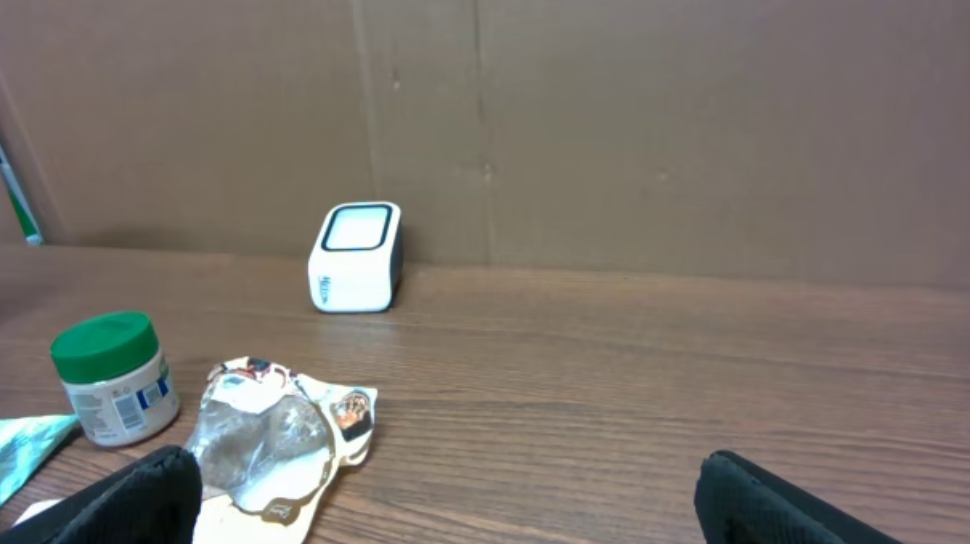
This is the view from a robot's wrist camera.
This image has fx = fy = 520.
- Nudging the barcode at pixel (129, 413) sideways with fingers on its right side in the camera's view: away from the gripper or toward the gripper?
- Away from the gripper.
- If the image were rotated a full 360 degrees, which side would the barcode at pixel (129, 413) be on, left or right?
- Left.
